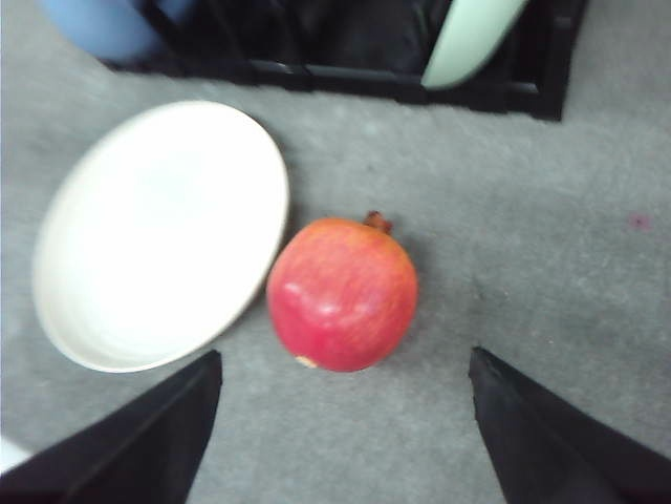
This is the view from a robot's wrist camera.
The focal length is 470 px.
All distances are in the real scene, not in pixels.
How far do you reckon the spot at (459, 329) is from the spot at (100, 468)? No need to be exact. 8 inches
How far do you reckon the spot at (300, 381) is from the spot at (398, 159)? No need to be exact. 6 inches
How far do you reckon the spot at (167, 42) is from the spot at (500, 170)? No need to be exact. 11 inches
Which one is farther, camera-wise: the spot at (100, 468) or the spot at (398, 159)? the spot at (398, 159)
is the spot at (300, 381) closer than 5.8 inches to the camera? no
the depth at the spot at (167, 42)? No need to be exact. 15 inches
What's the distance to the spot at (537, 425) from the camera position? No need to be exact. 3 inches
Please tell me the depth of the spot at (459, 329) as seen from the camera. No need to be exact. 10 inches
